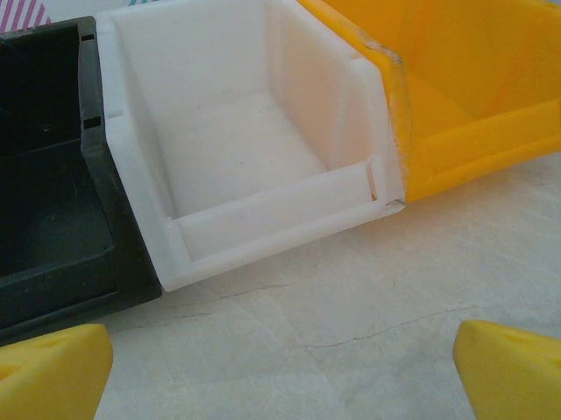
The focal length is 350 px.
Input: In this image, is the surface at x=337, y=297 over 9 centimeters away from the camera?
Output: Yes.
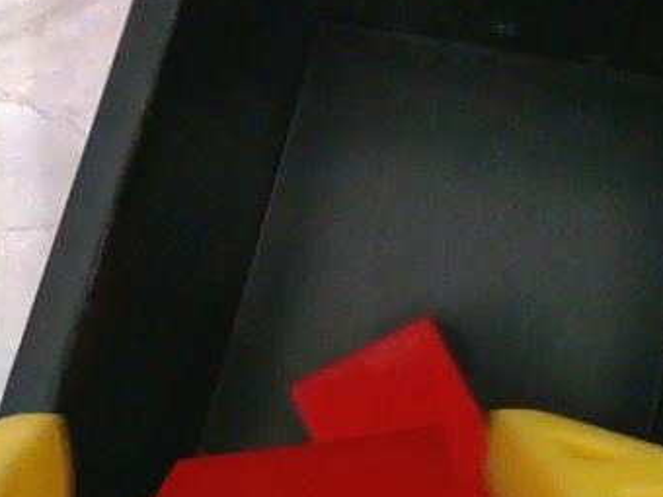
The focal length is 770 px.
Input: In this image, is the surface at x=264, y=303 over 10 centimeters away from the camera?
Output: Yes.
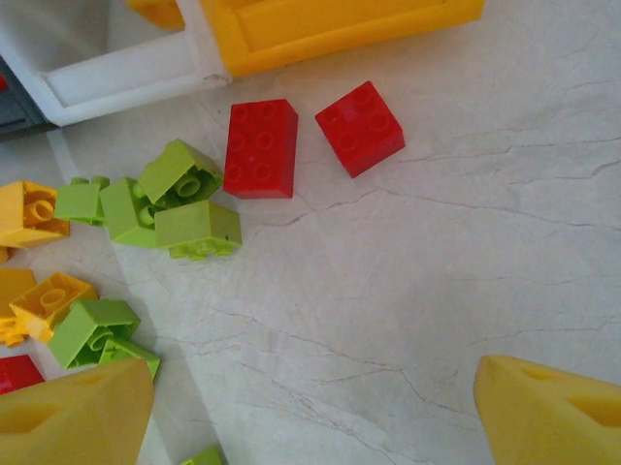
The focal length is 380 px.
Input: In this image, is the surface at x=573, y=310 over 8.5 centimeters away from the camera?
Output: Yes.
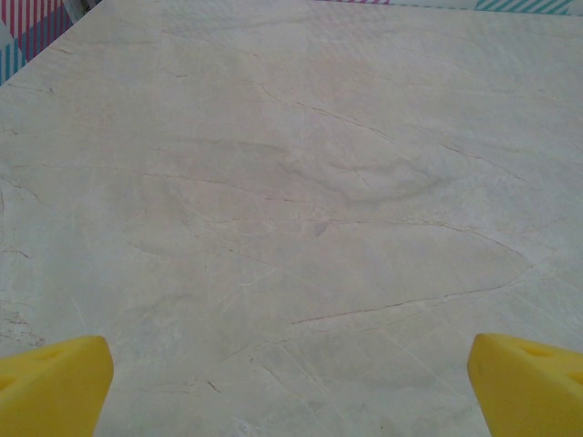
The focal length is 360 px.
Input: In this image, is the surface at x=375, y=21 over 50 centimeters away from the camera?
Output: No.
